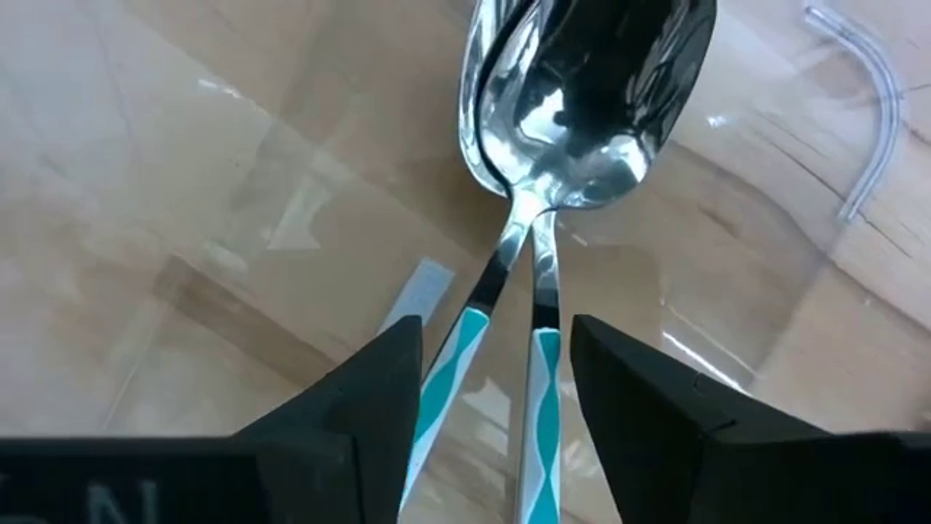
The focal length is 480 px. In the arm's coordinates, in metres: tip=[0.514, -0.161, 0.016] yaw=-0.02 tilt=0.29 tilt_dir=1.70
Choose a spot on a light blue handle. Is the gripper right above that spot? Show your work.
Light blue handle: at (544, 428)
Spot straight below the gripper: (506, 329)
Offset right in the picture ≈ 0.006 m
Offset up in the picture ≈ -0.015 m
Picture right, in the arm's axes = (cos(yaw), sin(yaw)) = (cos(-0.02), sin(-0.02)) = (1.000, -0.020)
Picture up, in the arm's axes = (-sin(yaw), cos(yaw)) = (0.020, 1.000)
Move = offset right × picture right + offset up × picture up = 0.006 × (1.000, -0.020) + (-0.015) × (0.020, 1.000) = (0.006, -0.015) m
Target = tip + move = (0.514, -0.161) + (0.006, -0.015) = (0.520, -0.176) m
Distance to move = √(0.006² + (-0.015)²) = 0.016 m
Lined up (within 0.02 m)? 0.016 < 0.02, so yes
